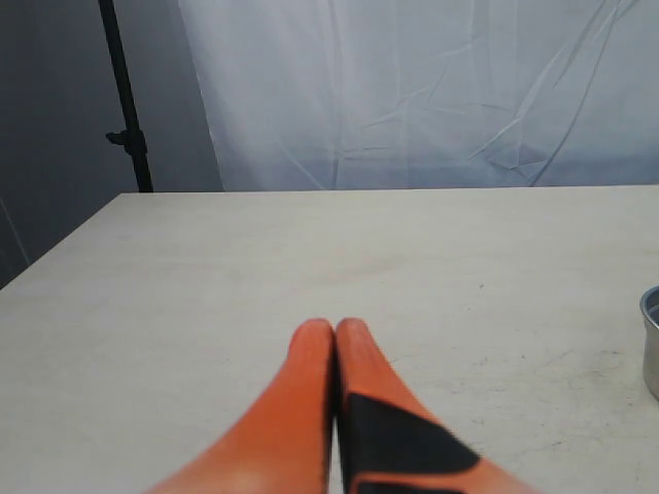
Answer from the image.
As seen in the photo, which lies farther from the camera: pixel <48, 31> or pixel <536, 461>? pixel <48, 31>
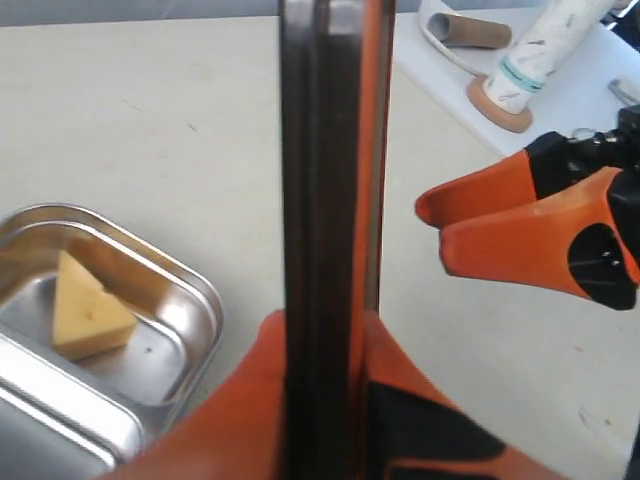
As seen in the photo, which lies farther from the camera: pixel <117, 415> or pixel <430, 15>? pixel <430, 15>
